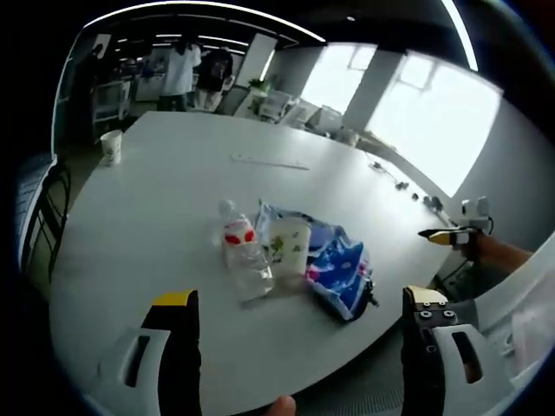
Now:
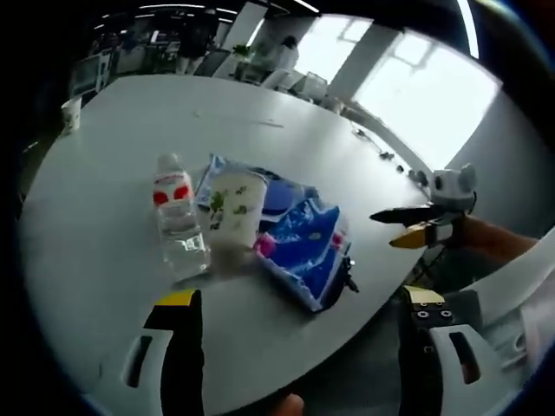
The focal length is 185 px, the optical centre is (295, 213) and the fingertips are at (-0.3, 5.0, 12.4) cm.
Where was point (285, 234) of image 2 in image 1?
[325, 265]
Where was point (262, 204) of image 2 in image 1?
[308, 243]
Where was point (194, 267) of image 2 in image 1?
[260, 289]
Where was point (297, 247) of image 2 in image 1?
[334, 274]
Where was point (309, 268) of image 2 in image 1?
[343, 288]
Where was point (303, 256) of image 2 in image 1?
[339, 280]
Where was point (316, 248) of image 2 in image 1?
[347, 274]
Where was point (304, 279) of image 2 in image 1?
[341, 295]
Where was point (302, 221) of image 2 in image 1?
[335, 254]
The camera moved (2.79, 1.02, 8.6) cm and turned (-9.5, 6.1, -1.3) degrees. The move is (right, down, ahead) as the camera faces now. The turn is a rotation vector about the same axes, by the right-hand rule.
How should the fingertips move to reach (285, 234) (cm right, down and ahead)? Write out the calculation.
Match in image 1: (325, 265)
Lens distortion: small
With the camera's turn undone = (325, 265) rotated by (9.5, -6.1, 1.3) degrees = (304, 233)
Shift in x = 304 − 285 = 19 px
Pixels from centre = 304 − 295 = 9 px
Depth = (focal length × move right − pixels from centre × move ahead) ÷ shift = (185 × 2.79 − 9 × 8.6) ÷ 19 = (516.15 − 77.4) ÷ 19 = 438.75 ÷ 19 = 23.1 cm
Right of the camera = (x − centre x) × depth ÷ focal length = (285 − 295) × 23.1 ÷ 185 = -1.2 cm
Down from the camera = (y − centre y) × depth ÷ focal length = (234 − 213) × 23.1 ÷ 185 = 2.6 cm
From the fingertips = (right, down, depth) − fingertips = (-1.2, 2.6, 23.1) − (-0.3, 5.0, 12.4) = (-0.9, -2.4, 10.7) cm
Would closing now pinch that exact spot? no
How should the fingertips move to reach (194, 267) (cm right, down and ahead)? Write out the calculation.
Match in image 1: (260, 289)
Lens distortion: too large to triangulate
Estimated depth ≈ 16.4 cm
Right of the camera ≈ -10.4 cm
Down from the camera ≈ 5.5 cm
From the fingertips = (right, down, depth) − fingertips = (-10.4, 5.5, 16.4) − (-0.3, 5.0, 12.4) = (-10.1, 0.5, 4.0) cm
Would closing now pinch that exact spot? no
